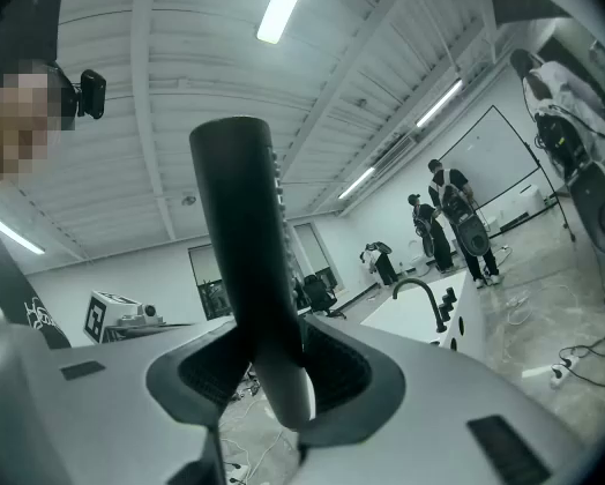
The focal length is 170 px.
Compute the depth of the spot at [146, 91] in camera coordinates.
0.72 metres
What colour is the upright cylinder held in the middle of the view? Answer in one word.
Black
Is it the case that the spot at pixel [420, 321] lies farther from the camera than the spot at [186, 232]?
No
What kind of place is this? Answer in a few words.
A large indoor workshop or lab
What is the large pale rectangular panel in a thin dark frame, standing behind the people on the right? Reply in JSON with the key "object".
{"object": "whiteboard"}
